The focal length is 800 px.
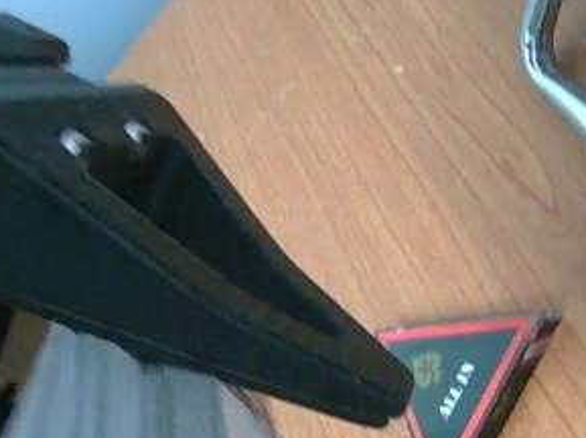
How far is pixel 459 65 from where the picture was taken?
304mm

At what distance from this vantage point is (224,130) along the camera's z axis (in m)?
0.415

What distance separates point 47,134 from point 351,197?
0.216 m

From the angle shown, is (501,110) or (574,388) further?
(501,110)

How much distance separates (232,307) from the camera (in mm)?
114

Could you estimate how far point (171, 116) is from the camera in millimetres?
155

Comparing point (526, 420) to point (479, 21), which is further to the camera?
point (479, 21)

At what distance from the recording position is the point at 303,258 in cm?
33.2

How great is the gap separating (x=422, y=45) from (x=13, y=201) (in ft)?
0.803

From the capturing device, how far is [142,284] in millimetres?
110

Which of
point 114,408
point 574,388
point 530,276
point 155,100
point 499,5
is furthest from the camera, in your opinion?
point 499,5

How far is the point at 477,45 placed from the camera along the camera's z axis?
11.83 inches

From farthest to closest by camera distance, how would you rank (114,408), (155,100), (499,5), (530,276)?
1. (499,5)
2. (530,276)
3. (155,100)
4. (114,408)

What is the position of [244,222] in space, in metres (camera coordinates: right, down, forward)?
(-0.008, 0.001, 0.146)

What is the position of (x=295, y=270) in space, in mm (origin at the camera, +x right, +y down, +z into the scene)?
(1, 9, 142)

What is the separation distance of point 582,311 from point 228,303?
0.148m

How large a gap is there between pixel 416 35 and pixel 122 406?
0.261m

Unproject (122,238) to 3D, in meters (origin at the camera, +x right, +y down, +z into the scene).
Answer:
(-0.022, 0.003, 0.108)

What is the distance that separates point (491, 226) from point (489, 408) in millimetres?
65

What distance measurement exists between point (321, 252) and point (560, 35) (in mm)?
125

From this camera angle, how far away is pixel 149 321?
0.111 m

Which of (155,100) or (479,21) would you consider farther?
(479,21)

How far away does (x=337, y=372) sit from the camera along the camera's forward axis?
11.8 cm
